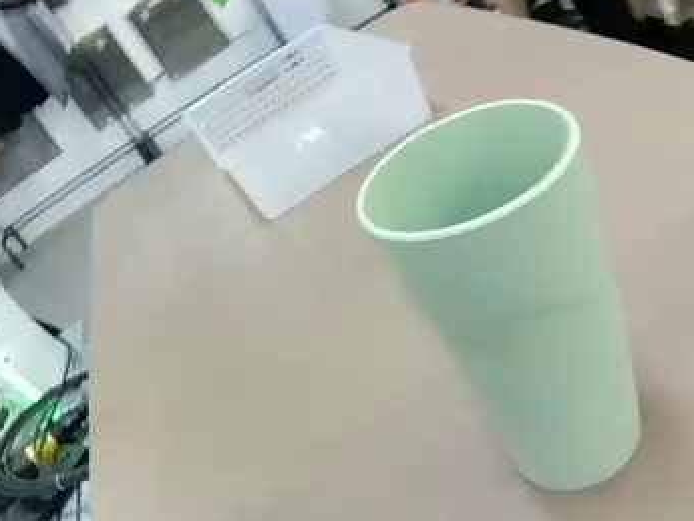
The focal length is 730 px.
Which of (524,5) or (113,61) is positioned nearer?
(524,5)

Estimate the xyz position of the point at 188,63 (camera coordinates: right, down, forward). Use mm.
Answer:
(-876, -1144, 4023)

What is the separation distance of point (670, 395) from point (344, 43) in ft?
2.095

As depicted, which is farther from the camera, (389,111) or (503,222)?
(389,111)

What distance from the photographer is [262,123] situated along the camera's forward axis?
2.997 ft

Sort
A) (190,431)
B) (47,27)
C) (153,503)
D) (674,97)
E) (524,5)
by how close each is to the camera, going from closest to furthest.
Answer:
(153,503)
(190,431)
(674,97)
(524,5)
(47,27)

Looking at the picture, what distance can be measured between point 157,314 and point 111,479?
19.7 centimetres

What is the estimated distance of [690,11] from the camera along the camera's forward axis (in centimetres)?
257.7

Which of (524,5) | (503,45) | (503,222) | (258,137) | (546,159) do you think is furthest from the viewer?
(524,5)

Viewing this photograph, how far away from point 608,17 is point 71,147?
297.2 cm

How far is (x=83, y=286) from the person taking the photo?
312.8 centimetres

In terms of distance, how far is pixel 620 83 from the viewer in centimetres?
59.3

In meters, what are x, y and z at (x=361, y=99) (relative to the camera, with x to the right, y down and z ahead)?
(0.015, -0.150, 0.672)

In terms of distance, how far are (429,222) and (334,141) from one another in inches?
15.50

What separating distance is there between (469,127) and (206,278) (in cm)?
41.7

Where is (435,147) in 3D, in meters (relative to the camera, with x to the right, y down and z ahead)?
(0.037, -0.047, 0.300)

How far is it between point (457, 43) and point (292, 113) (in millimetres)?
227

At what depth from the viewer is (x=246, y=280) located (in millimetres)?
624

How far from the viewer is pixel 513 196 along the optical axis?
1.008 ft

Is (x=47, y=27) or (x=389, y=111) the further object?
(x=47, y=27)

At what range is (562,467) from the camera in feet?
1.008

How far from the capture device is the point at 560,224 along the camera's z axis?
0.234 m

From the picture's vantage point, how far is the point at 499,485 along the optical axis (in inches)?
13.38
